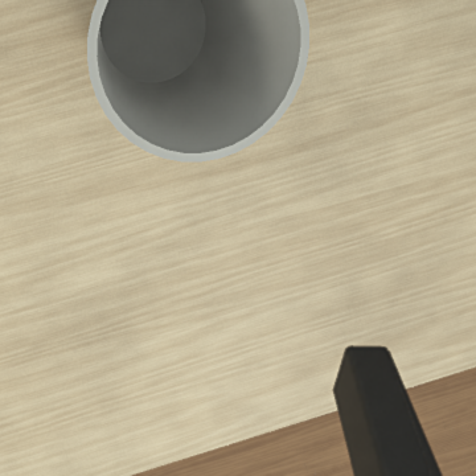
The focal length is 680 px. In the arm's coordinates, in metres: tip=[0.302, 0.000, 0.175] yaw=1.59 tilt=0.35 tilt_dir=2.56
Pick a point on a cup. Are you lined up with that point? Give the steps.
Cup: pixel (196, 70)
Going straight down, the gripper lands at: (57, 120)
Error right in the image ≈ 0.056 m
Error up in the image ≈ 0.022 m
Image right, in the arm's axes = (cos(yaw), sin(yaw)) = (cos(1.59), sin(1.59)) = (-0.019, 1.000)
Image up, in the arm's axes = (-sin(yaw), cos(yaw)) = (-1.000, -0.019)
Move = error right · image right + error up · image up = 0.056 · (-0.019, 1.000) + 0.022 · (-1.000, -0.019) = (-0.023, 0.056) m
New position = tip + move = (0.302, 0.000) + (-0.023, 0.056) = (0.279, 0.056) m
Distance to move = √((-0.023)² + 0.056²) = 0.061 m
Lined up (within 0.02 m)? 0.061 ≥ 0.02, so no
